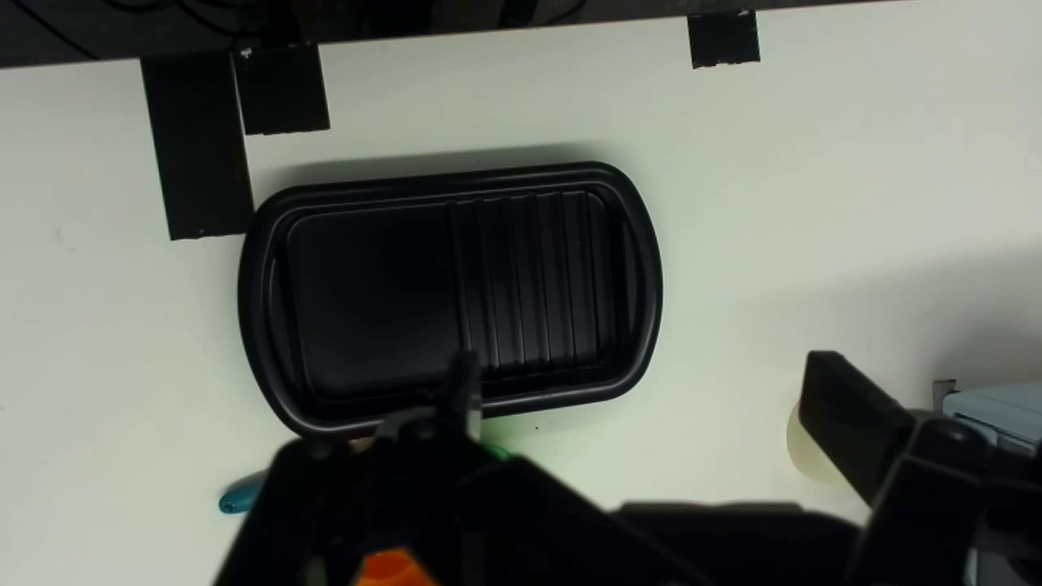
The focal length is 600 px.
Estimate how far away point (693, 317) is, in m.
0.422
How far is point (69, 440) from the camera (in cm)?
36.0
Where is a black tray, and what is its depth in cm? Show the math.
Pixel: (497, 263)
Edges: (240, 318), (661, 283)
Size in the image = √((661 − 240)² + (318 − 283)²) = 422 px
Physical size ≈ 26.2 cm
Distance from the camera = focal length × physical size / size in the image = 600 × 26.2 / 422 = 37.3 cm
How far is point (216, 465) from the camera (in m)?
0.377
